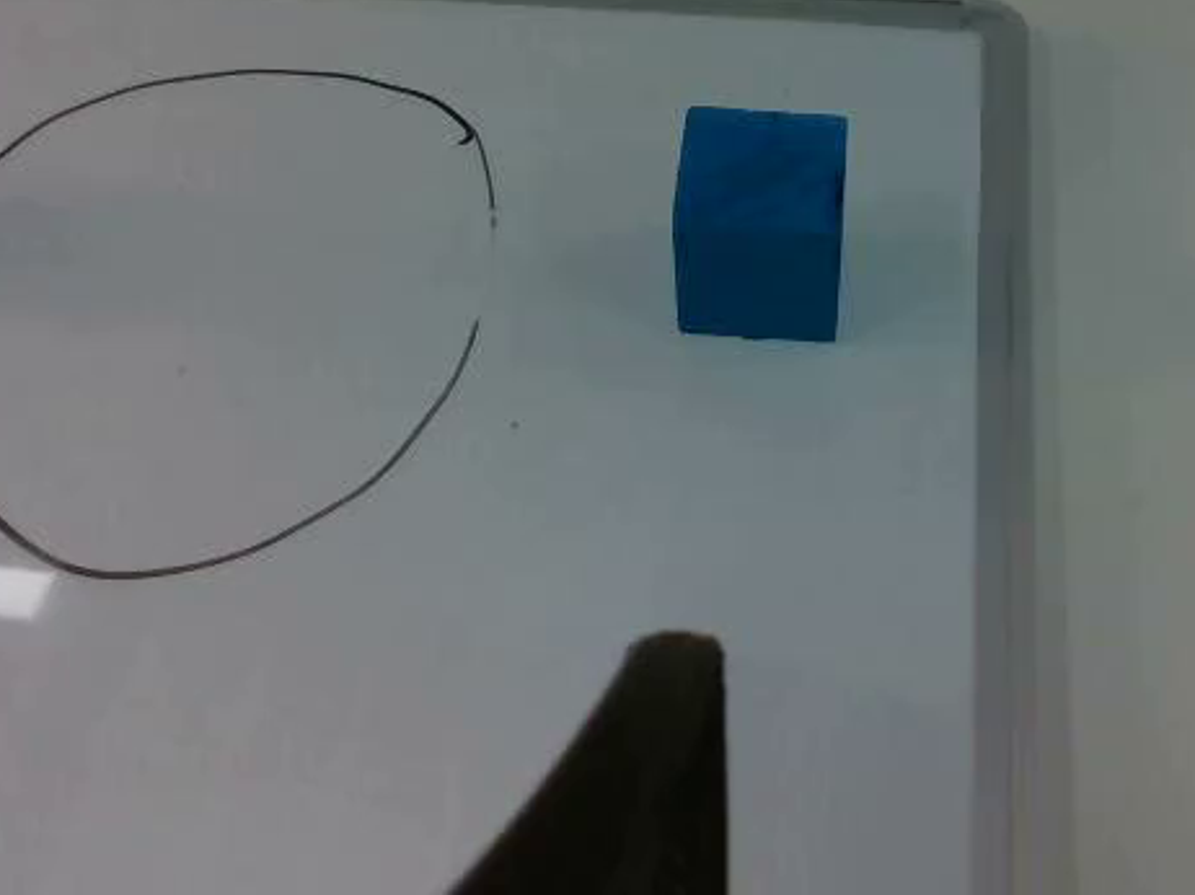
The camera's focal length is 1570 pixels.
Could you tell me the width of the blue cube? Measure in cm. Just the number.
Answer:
4.7
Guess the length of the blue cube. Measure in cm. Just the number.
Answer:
6.8
